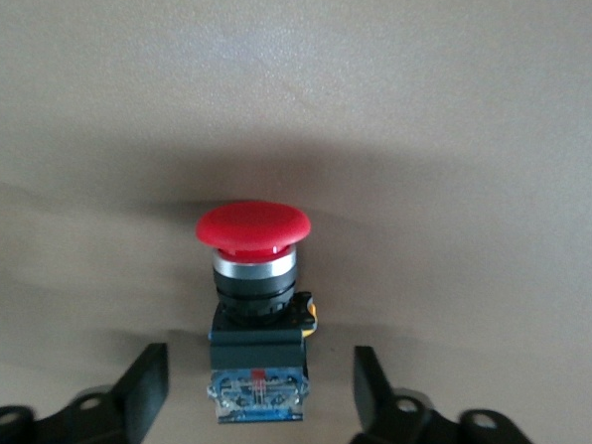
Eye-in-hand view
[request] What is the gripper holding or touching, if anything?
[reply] It isn't holding anything.
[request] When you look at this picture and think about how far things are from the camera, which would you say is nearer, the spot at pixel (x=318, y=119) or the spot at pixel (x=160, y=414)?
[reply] The spot at pixel (x=318, y=119)
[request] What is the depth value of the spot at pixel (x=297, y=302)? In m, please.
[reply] 0.145 m
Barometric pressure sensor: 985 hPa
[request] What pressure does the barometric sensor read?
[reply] 985 hPa
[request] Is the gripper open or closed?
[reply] The gripper is open.
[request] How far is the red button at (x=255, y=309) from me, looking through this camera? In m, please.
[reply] 0.127 m
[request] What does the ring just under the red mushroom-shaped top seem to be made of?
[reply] Shiny silver metal
